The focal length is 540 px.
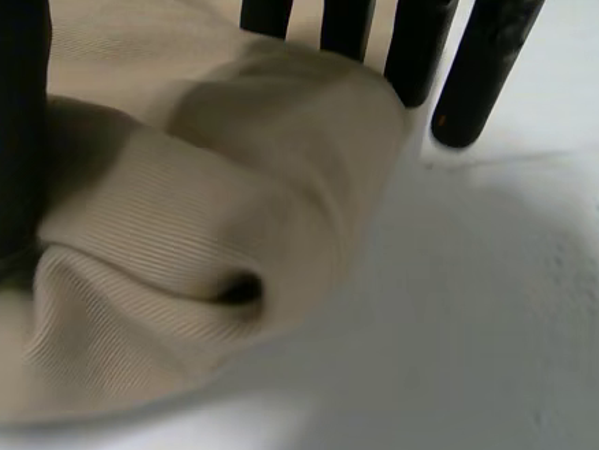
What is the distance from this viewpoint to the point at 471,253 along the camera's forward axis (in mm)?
142

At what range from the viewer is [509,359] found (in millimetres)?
113

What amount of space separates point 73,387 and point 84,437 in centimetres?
1.3

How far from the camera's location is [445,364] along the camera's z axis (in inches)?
4.39

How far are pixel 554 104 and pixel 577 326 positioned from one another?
0.432 ft

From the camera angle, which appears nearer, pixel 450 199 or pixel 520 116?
pixel 450 199

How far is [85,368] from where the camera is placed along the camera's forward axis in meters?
0.088

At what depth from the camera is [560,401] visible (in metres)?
0.104

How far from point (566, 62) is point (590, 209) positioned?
140mm

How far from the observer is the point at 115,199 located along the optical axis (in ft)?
0.253

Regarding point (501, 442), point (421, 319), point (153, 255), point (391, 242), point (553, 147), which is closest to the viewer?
point (153, 255)

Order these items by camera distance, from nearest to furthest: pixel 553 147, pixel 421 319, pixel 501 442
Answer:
pixel 501 442, pixel 421 319, pixel 553 147

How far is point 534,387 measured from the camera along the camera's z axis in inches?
4.19

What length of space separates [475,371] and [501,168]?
9.0 centimetres

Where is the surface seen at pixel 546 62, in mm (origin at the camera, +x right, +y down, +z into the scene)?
(120, -79, 268)

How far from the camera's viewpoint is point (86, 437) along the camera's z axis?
0.316 ft

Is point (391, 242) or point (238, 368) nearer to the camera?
point (238, 368)

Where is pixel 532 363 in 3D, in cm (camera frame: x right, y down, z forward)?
(4.6, 2.7, 11.2)

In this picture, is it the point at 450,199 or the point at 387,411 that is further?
the point at 450,199

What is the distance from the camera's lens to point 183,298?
0.264 ft

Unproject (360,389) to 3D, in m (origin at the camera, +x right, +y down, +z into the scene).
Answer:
(0.012, 0.032, 0.106)

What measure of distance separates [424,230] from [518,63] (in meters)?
0.159
